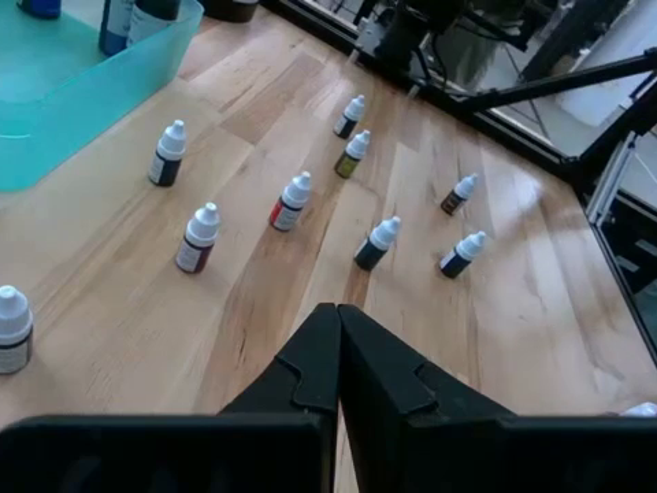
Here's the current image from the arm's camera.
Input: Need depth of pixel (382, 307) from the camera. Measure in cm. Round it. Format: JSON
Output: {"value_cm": 32}
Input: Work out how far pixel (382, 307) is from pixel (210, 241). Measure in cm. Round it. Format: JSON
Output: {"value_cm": 14}
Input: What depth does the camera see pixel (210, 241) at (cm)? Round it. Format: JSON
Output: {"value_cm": 25}
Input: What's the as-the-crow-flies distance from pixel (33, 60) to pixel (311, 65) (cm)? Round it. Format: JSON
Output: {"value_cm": 35}
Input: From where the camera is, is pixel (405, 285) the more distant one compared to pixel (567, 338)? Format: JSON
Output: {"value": false}
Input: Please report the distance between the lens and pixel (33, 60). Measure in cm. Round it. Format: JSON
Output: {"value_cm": 33}
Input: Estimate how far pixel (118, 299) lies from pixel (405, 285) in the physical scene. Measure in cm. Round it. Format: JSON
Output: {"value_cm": 21}
